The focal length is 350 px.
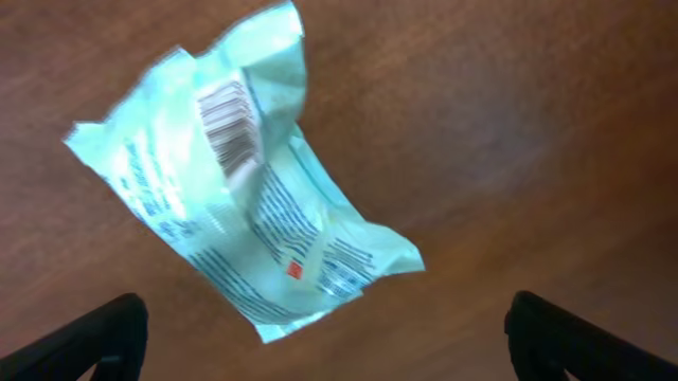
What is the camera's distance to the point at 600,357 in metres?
0.063

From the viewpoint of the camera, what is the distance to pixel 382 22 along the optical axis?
127 millimetres

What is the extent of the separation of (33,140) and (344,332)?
17.1 cm

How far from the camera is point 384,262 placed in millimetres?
140

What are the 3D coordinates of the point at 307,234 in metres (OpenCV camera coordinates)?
(-0.013, 0.017, 0.133)

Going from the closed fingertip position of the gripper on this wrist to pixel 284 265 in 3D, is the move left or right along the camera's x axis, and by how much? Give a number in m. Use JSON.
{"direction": "left", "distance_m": 0.018}

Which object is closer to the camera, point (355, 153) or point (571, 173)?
point (355, 153)

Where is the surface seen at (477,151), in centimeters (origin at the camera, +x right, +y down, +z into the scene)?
(6.4, -1.9, 16.1)

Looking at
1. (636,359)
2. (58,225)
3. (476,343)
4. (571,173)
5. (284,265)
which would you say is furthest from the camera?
(476,343)

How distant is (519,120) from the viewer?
157 millimetres

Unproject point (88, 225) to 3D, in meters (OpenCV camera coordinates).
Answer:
(-0.104, 0.014, 0.141)

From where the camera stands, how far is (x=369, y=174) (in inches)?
6.11

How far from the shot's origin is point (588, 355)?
6.5cm

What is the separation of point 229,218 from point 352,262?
5.6 cm

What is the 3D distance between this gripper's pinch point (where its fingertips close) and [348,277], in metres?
0.038

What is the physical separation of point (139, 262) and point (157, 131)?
0.284 ft

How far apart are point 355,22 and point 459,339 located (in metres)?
0.204

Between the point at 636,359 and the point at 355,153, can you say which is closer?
the point at 636,359

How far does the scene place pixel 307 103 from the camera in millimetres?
135

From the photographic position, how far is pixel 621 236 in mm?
211

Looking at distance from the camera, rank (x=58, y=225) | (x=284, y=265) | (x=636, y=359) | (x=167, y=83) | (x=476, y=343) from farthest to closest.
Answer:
(x=476, y=343)
(x=58, y=225)
(x=284, y=265)
(x=167, y=83)
(x=636, y=359)

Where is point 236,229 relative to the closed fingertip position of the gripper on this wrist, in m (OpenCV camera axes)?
(-0.029, -0.023, 0.004)

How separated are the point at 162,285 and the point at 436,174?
14.0 centimetres

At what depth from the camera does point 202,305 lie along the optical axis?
0.565 feet

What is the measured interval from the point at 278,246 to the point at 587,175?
0.167 metres

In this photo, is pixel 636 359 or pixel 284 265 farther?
pixel 284 265

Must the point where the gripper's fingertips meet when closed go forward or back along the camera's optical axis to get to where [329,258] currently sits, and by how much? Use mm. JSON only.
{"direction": "forward", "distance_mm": 37}
